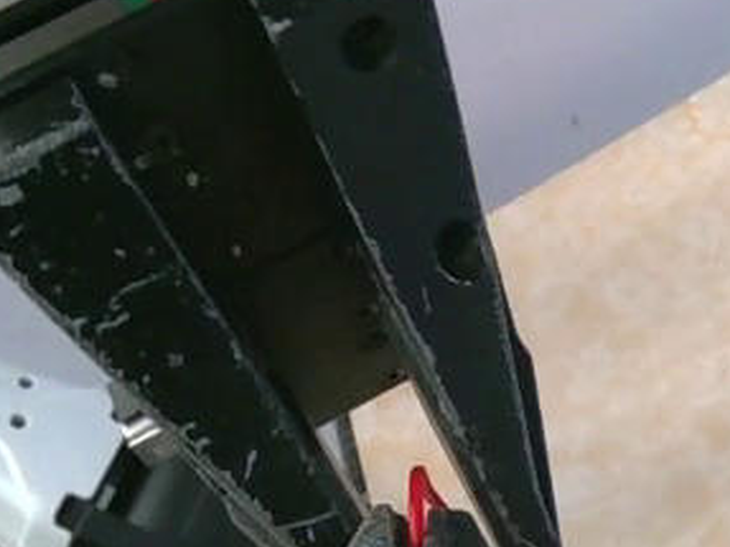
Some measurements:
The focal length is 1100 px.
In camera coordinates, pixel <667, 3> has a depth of 0.704 m.
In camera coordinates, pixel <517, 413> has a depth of 0.163 m.
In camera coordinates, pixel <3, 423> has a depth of 0.416 m.
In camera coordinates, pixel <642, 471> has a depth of 0.486 m.
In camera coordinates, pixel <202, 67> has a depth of 0.153 m.
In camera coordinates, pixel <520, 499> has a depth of 0.164 m.
